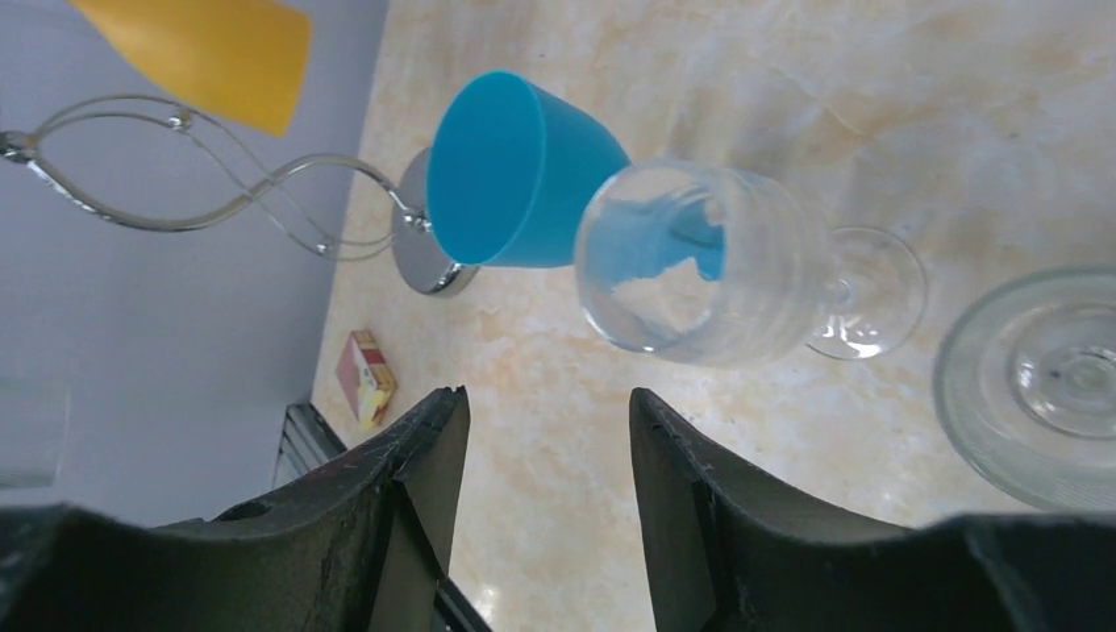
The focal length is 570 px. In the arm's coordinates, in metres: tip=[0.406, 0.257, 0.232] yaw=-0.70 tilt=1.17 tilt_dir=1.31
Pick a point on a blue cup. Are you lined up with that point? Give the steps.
Blue cup: pixel (524, 154)
Going straight down, the gripper lands at: (830, 392)
Error right in the image ~ -0.098 m
Error up in the image ~ 0.119 m
Image right, in the arm's axes = (cos(yaw), sin(yaw)) = (cos(-0.70), sin(-0.70)) = (0.765, -0.644)
Image up, in the arm's axes = (-sin(yaw), cos(yaw)) = (0.644, 0.765)
Move = error right * image right + error up * image up = -0.098 * (0.765, -0.644) + 0.119 * (0.644, 0.765) = (0.002, 0.154) m
Goal = tip + move = (0.406, 0.257) + (0.002, 0.154) = (0.408, 0.411) m
Length of the move = sqrt(0.002**2 + 0.154**2) = 0.154 m
Lined up (within 0.02 m)? 0.154 >= 0.02, so no
